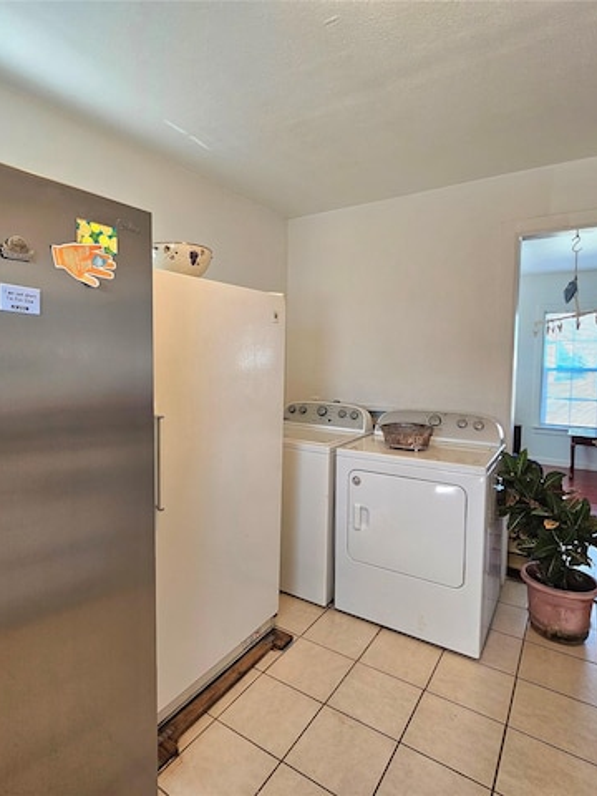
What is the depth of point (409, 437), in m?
2.410
